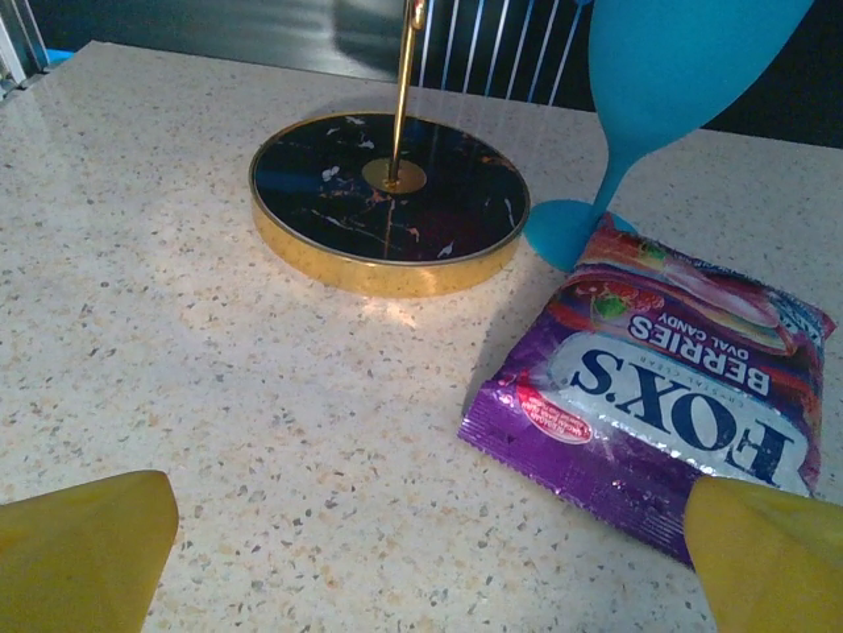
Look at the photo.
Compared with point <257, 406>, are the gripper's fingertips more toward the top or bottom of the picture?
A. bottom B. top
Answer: A. bottom
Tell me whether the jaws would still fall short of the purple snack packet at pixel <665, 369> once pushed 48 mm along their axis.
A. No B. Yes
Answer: B. Yes
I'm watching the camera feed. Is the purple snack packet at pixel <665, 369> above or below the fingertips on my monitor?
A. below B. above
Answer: B. above
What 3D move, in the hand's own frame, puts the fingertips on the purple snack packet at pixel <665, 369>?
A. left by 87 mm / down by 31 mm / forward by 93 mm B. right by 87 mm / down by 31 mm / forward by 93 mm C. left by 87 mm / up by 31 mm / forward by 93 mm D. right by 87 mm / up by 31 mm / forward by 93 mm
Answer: B. right by 87 mm / down by 31 mm / forward by 93 mm
